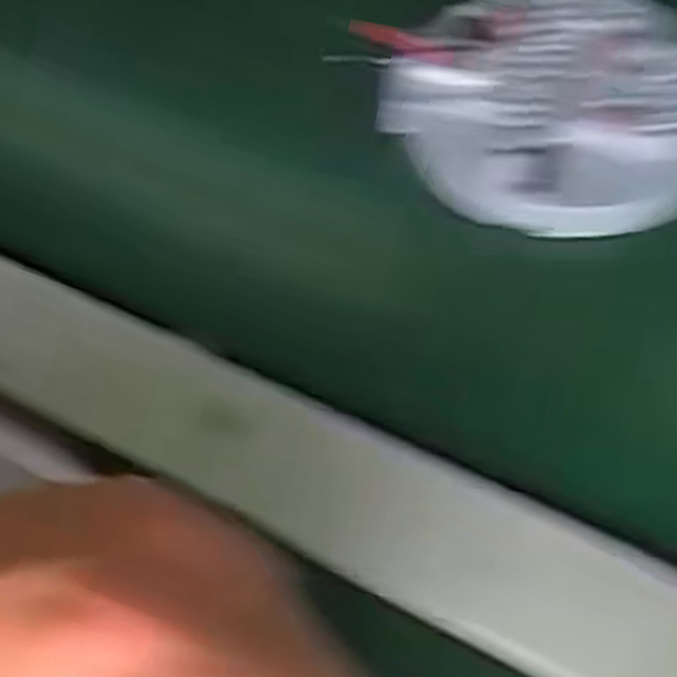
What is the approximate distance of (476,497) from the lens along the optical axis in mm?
293

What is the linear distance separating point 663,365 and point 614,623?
774 millimetres

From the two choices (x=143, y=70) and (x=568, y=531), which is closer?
(x=568, y=531)

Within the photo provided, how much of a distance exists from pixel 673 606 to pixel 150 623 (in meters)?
0.140

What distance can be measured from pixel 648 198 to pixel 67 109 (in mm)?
861

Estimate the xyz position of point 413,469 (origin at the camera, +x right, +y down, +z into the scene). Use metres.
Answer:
(0.021, 0.037, 0.299)

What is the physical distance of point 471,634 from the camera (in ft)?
0.902

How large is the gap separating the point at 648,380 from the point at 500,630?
0.789 meters

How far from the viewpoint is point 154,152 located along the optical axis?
110.6 cm

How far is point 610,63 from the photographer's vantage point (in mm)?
371

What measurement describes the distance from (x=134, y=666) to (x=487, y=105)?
22.9 cm

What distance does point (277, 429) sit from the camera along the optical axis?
0.306 meters

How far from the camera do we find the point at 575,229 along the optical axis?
34.5 centimetres

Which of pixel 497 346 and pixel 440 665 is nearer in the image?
pixel 440 665

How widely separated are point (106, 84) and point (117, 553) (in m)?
0.935

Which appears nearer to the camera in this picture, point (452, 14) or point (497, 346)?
point (452, 14)

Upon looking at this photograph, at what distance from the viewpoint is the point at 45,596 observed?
0.202 metres

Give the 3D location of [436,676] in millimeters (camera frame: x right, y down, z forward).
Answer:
(25, 86, 273)

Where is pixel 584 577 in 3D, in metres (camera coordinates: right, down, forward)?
(0.063, 0.062, 0.278)

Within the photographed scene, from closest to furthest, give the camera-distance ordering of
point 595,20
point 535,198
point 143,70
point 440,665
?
1. point 440,665
2. point 535,198
3. point 595,20
4. point 143,70

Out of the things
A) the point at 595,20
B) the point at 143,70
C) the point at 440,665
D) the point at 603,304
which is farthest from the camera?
the point at 143,70

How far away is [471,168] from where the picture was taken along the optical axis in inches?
13.40

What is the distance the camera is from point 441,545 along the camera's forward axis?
28.6 centimetres
